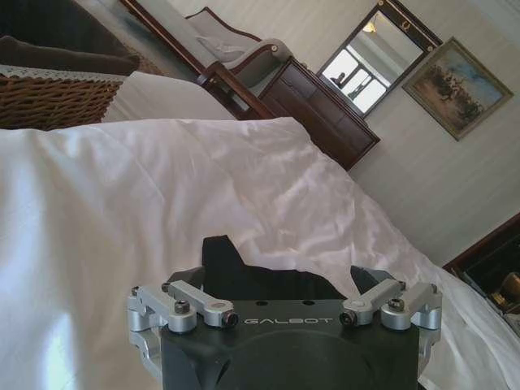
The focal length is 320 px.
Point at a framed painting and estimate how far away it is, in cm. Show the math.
Location: (453, 87)
Endpoints: (427, 62), (486, 117)
Span in the image = √((486 - 427)² + (117 - 62)²) = 81 px
True span ≈ 78.6 cm
Distance from the camera = focal length × true span / span in the image = 320 × 78.6 / 81 = 310.5 cm
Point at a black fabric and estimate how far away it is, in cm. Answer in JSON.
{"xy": [233, 280], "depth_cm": 37.8}
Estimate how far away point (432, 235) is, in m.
3.50
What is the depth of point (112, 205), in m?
0.31
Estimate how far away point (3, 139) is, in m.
0.26
